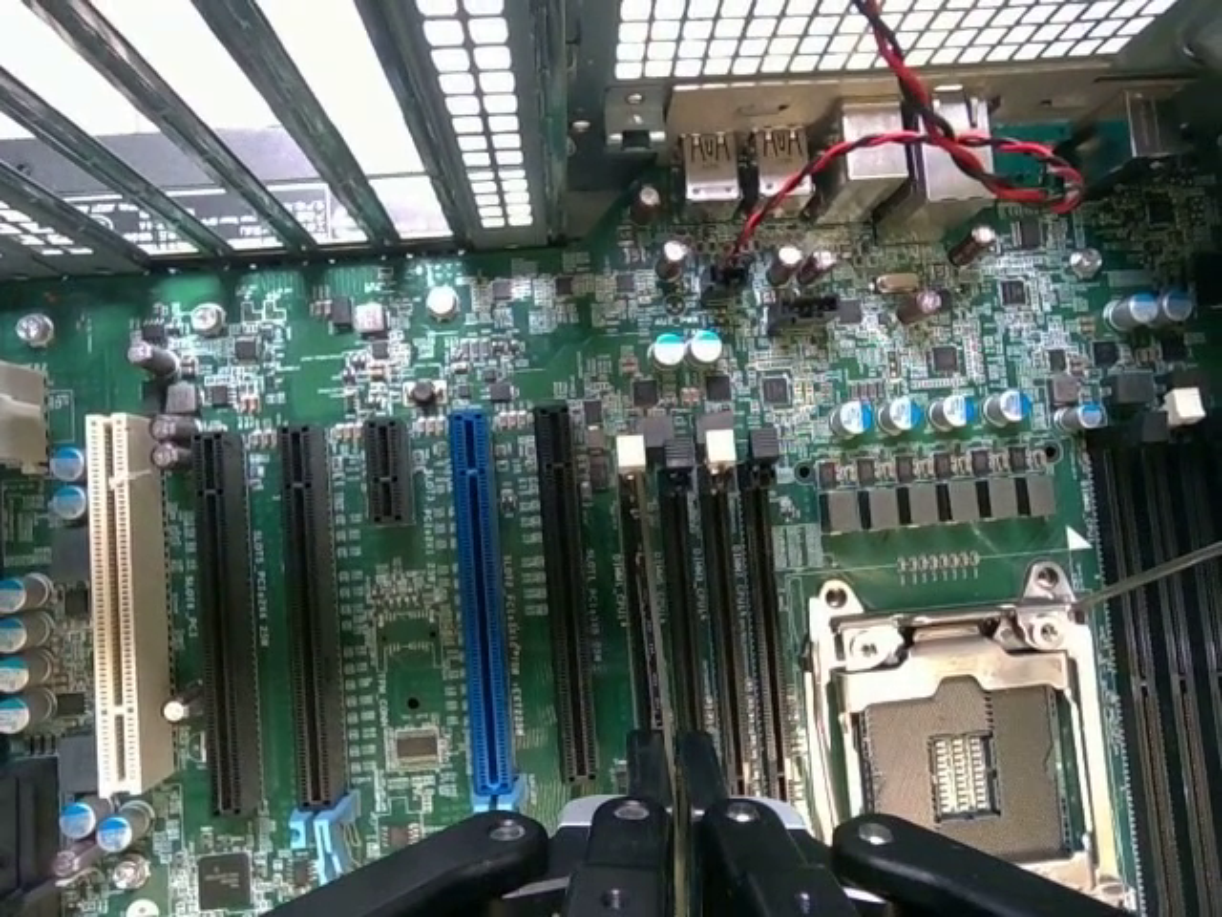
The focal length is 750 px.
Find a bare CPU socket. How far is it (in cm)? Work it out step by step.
Location: (955, 755)
Edge pixels: (811, 757), (1102, 730)
Size in the image = √((1102 - 811)² + (757 - 730)²) = 292 px
Real size ≈ 7.7 cm
Depth = focal length × real size / size in the image = 750 × 7.7 / 292 = 19.8 cm
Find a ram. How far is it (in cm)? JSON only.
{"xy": [659, 677], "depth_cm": 18.6}
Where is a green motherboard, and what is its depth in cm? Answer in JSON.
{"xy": [421, 669], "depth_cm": 18.5}
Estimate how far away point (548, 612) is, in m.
0.180
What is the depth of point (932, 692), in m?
0.186
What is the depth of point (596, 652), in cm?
18.7
